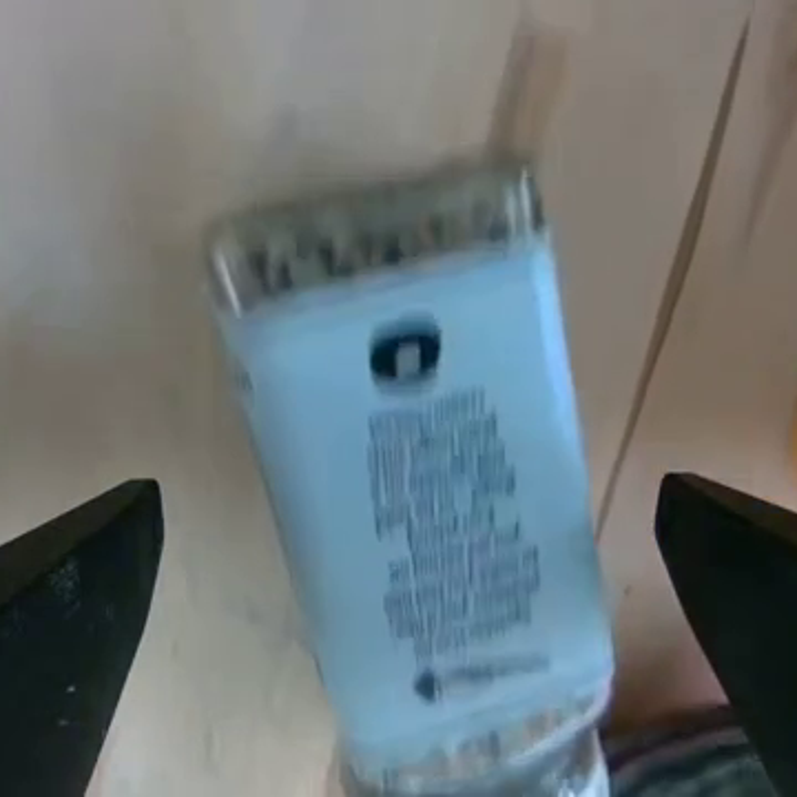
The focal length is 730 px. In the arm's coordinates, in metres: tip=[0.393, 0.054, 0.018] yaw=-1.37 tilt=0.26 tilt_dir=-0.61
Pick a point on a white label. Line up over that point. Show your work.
White label: at (419, 479)
Going straight down, the gripper lands at: (430, 516)
Error right in the image ≈ -0.006 m
Error up in the image ≈ 0.010 m
Image right, in the arm's axes = (cos(yaw), sin(yaw)) = (cos(-1.37), sin(-1.37)) = (0.199, -0.980)
Image up, in the arm's axes = (-sin(yaw), cos(yaw)) = (0.980, 0.199)
Move = error right × image right + error up × image up = -0.006 × (0.199, -0.980) + 0.010 × (0.980, 0.199) = (0.009, 0.008) m
Target = tip + move = (0.393, 0.054) + (0.009, 0.008) = (0.402, 0.062) m
Distance to move = √(0.009² + 0.008²) = 0.012 m
Lined up already (within 0.02 m)? 0.012 < 0.02, so yes
